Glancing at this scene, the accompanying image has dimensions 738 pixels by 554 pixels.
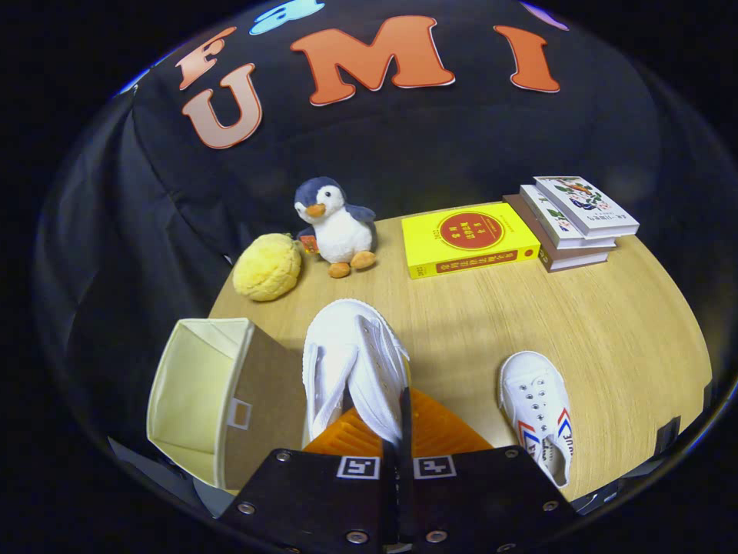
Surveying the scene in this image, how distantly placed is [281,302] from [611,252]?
74.7 cm

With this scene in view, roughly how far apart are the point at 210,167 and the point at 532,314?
104.0 centimetres

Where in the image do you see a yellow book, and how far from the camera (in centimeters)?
(470, 239), 45.2 centimeters

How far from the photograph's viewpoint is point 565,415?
17.4 cm

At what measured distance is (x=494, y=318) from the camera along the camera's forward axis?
360mm

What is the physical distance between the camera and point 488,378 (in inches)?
11.59

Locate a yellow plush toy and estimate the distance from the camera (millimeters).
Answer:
(267,265), 487 millimeters

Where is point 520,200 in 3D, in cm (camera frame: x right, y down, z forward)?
(35.8, -21.9, 50.6)

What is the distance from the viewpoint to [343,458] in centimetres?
6.4

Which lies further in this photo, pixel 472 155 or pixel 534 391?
pixel 472 155

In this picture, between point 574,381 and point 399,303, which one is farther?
point 399,303

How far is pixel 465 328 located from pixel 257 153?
30.19 inches

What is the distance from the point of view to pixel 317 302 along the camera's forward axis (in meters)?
0.50

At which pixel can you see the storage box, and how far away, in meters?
[204, 399], 0.326 meters

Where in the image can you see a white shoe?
(357,362)

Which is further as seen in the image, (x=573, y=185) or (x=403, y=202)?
(x=403, y=202)

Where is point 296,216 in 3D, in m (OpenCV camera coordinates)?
(-0.250, -0.235, 0.815)

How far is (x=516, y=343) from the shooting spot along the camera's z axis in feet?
1.04

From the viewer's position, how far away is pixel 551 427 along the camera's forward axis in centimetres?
17.0

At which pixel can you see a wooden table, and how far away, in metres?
[610, 331], 0.261 metres

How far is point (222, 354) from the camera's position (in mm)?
391

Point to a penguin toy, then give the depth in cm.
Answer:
(336,225), 48.8 cm

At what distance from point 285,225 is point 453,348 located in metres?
0.76
